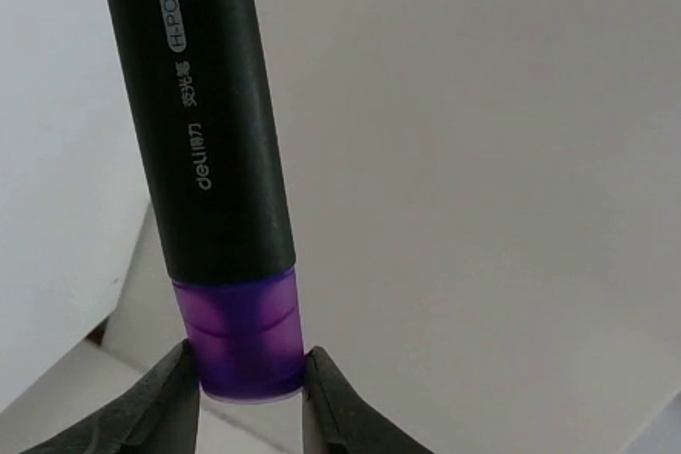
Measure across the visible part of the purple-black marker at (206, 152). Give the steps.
Real size ≈ 2.5 cm
Edge pixels: (144, 164), (275, 140)
Size in pixels = √((275 - 144)² + (164 - 140)²) = 133 px
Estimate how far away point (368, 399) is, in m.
0.663
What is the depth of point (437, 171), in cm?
52.9
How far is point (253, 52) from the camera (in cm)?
10.6
